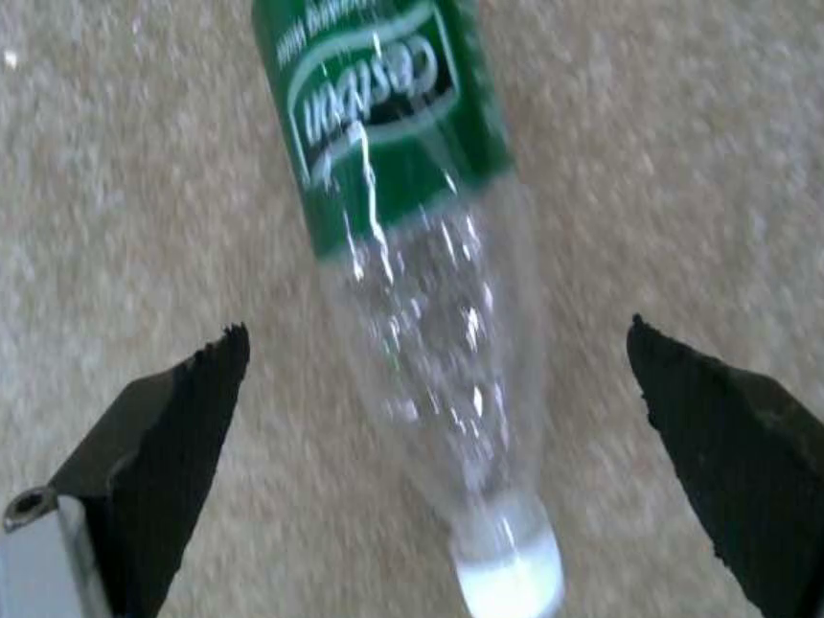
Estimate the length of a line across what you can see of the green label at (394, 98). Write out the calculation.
Physical size ≈ 5.6 cm
Endpoints: (283, 129), (487, 74)
Size in pixels = √((487 - 283)² + (129 - 74)²) = 211 px
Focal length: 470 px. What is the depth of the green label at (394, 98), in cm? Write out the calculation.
Depth = focal length × physical size / size in pixels = 470 × 5.6 / 211 = 12.5 cm
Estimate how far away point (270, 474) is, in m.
0.180
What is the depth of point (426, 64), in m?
0.116
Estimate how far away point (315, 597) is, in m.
0.182
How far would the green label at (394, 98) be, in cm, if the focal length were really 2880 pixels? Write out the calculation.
Depth = focal length × physical size / size in pixels = 2880 × 5.6 / 211 = 76.4 cm
